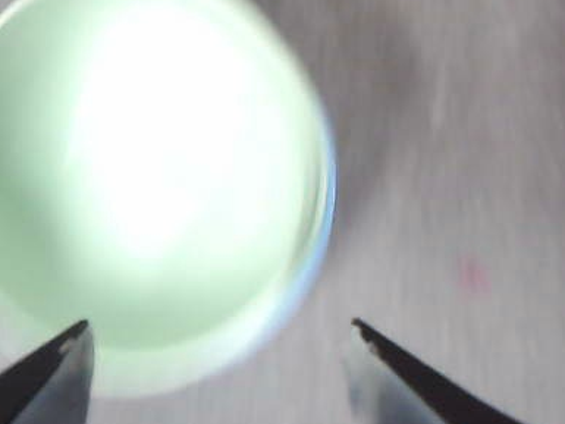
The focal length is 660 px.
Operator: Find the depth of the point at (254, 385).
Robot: 10.9in
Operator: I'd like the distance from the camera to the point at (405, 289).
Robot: 10.6in
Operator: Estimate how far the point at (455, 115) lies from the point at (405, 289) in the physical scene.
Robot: 2.9in
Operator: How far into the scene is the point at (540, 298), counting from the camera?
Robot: 10.2in
